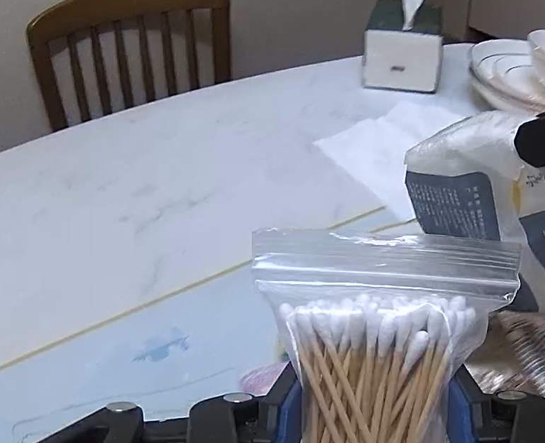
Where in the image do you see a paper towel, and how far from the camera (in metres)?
(380, 141), 0.493 metres

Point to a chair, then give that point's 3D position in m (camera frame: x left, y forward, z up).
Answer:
[131, 2], at (0.321, 1.062, 0.469)

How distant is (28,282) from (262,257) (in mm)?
291

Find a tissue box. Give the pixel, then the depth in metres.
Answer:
(402, 45), 0.559 metres

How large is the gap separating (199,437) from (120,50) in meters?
1.181

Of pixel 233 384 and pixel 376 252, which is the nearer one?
pixel 376 252

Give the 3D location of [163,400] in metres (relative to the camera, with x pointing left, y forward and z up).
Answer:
(0.066, 0.291, -0.101)

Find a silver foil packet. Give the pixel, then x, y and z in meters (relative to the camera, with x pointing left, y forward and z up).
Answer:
[542, 354], at (-0.145, 0.256, -0.073)

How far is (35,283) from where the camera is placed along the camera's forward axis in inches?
14.80

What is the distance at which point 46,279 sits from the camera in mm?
378

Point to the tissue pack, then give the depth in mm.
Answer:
(472, 197), 222 mm

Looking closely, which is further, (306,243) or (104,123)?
(104,123)

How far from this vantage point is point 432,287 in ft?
0.475

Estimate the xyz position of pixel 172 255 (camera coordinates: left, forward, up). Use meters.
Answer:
(0.075, 0.390, -0.025)

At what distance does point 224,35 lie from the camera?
1.125 meters

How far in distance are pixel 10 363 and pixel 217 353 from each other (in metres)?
0.144

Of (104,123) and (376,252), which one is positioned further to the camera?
(104,123)

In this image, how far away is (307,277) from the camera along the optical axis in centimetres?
15.2

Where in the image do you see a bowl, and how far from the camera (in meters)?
(521, 69), 0.549 meters

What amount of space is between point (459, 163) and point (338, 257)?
9.9 cm

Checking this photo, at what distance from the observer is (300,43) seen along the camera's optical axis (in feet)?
4.462

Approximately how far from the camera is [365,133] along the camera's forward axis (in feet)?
1.663

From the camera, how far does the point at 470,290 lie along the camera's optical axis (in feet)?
0.468
